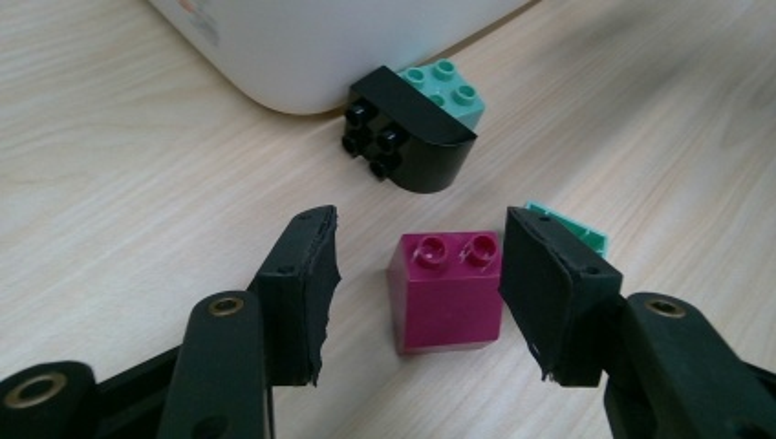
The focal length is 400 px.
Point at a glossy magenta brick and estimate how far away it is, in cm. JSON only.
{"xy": [449, 291], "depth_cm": 12.0}
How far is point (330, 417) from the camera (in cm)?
12.1
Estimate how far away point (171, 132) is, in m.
0.16
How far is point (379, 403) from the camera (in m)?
0.12
